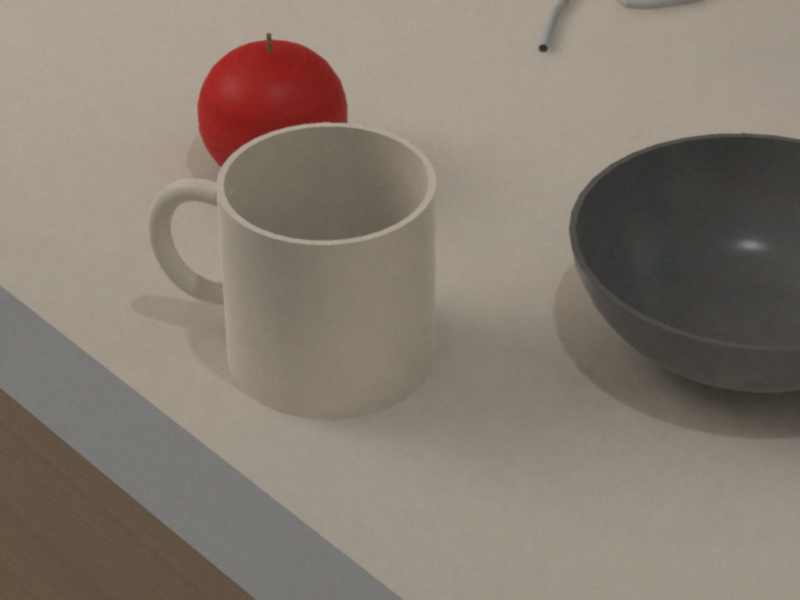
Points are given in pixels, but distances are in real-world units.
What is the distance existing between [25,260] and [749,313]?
33.3 cm

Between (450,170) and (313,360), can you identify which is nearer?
(313,360)

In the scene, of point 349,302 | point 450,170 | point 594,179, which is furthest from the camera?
point 450,170

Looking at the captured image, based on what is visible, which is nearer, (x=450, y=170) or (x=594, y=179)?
(x=594, y=179)

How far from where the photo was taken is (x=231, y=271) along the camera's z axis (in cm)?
93.3

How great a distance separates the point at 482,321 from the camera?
1005mm

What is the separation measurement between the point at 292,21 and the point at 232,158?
28.9 centimetres

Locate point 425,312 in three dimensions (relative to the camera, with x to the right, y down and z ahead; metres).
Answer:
(0.011, 0.005, 0.949)

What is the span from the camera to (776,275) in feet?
3.355

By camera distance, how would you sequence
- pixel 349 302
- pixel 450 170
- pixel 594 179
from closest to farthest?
pixel 349 302, pixel 594 179, pixel 450 170

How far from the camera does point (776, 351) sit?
90.0 cm

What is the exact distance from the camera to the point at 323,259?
0.901m

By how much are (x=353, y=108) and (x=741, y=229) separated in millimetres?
225

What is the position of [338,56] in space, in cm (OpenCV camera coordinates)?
(-3.3, -12.9, 119.1)

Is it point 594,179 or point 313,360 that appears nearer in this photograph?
point 313,360

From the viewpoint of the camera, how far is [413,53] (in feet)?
3.915

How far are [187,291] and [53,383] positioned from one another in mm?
523

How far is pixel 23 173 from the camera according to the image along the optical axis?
1103mm

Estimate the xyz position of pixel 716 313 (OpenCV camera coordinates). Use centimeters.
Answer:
(14.1, 0.6, 100.2)

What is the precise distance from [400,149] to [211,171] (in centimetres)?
17.2

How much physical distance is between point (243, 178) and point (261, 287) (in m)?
0.062

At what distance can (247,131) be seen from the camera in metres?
1.051

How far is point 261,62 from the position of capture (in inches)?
41.65
